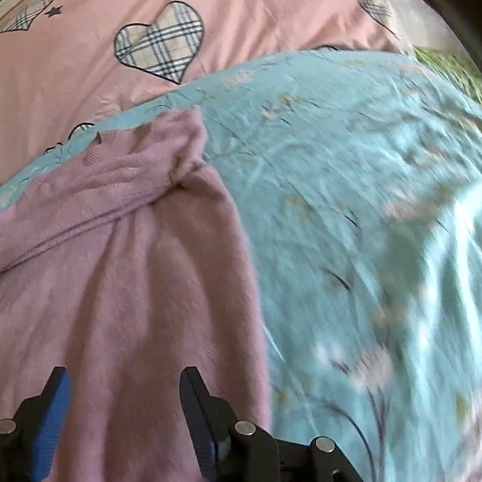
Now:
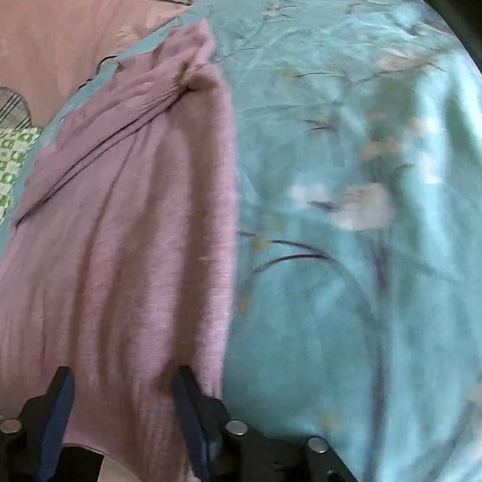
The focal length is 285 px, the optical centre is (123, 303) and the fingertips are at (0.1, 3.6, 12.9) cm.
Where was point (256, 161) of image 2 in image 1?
[275, 307]
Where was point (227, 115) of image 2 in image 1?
[243, 245]
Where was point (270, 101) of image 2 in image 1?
[281, 233]
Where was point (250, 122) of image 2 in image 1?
[262, 255]
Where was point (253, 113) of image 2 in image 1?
[264, 244]
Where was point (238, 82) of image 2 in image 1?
[240, 195]
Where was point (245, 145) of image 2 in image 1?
[261, 285]
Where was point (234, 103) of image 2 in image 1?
[243, 225]
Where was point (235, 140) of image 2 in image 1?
[250, 276]
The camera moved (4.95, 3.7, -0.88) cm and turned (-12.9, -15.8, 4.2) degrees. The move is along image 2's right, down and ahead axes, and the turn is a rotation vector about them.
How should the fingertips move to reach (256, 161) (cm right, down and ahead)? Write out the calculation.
In image 1: (275, 307)
Lens distortion: noticeable, but triangulation still works here
Corrected for the turn = (275, 307) rotated by (12.9, 15.8, -4.2) degrees = (402, 217)
Disparity in x = 402 - 256 = 146 px
Pixels from centre = 402 - 123 = 279 px
Depth = (focal length * move right - pixels from centre * move ahead) / disparity = (285 * 4.95 - 279 * (-0.88)) / 146 = (1410.75 - (-245.52)) / 146 = 1656.27 / 146 = 11.3 cm
Right of the camera: about 6.3 cm
Down from the camera: about -6.8 cm
From the fingertips = (right, down, depth) - fingertips = (6.3, -6.8, 11.3) - (0.1, 3.6, 12.9) = (6.2, -10.4, -1.6) cm
Would closing now pinch that exact spot? no
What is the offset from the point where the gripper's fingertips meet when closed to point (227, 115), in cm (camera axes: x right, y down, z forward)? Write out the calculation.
In image 1: (243, 245)
Lens distortion: too large to triangulate
Depth by eye: about 13.9 cm
Right of the camera: about 6.4 cm
Down from the camera: about -11.6 cm
From the fingertips = (right, down, depth) - fingertips = (6.4, -11.6, 13.9) - (0.1, 3.6, 12.9) = (6.3, -15.2, 1.0) cm
Would closing now pinch that exact spot? no
